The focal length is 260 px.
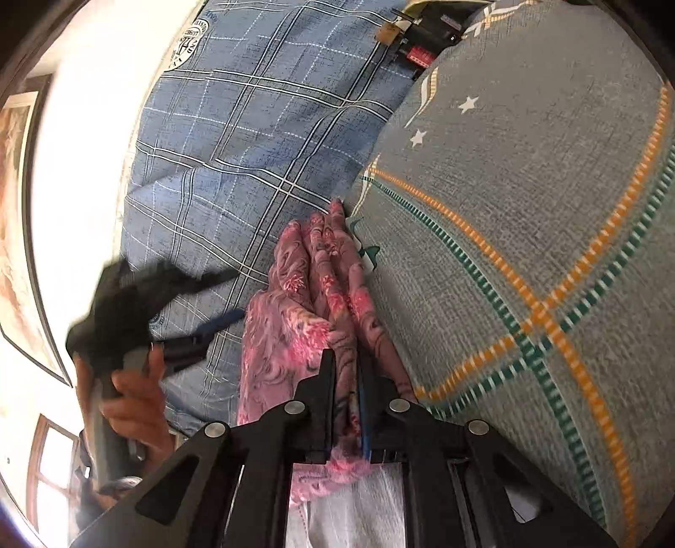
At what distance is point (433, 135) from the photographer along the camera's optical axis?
15.2 cm

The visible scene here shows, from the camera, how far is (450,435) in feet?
0.217

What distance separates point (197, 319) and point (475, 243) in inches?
21.86

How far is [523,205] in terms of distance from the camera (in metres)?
0.074

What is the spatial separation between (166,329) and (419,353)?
0.637m

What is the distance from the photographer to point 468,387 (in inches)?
3.04

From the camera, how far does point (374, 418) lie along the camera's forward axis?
0.256 ft

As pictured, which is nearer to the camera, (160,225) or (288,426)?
(288,426)

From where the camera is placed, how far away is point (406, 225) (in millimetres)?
155

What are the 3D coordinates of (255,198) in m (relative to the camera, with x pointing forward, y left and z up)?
(0.371, 0.135, 0.142)

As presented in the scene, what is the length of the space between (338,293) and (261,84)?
36.5cm

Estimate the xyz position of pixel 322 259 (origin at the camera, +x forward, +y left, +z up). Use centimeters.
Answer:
(20.6, 1.6, 2.4)

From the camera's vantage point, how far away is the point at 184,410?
65.4 centimetres

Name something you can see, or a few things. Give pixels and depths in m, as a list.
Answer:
- grey sheet (527, 211): 0.072 m
- blue plaid pillow (253, 127): 0.322 m

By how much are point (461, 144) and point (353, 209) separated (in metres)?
0.153

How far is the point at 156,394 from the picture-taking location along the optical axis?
6.69 inches

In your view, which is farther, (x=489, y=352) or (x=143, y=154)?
(x=143, y=154)

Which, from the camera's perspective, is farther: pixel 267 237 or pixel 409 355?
pixel 267 237
